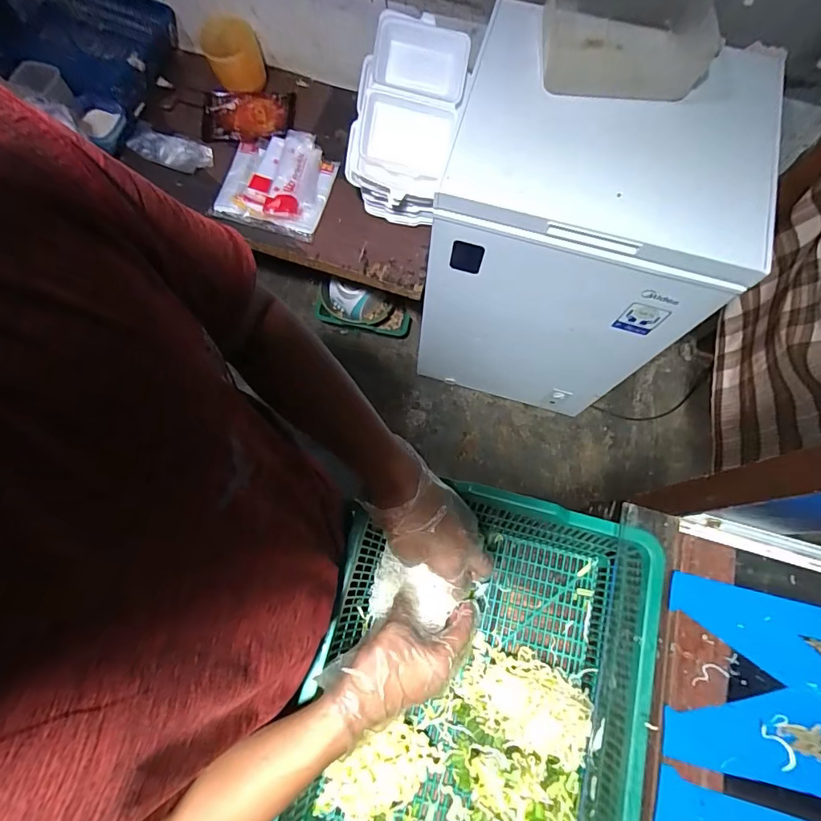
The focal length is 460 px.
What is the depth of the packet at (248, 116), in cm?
112.3
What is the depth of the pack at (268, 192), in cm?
108.4
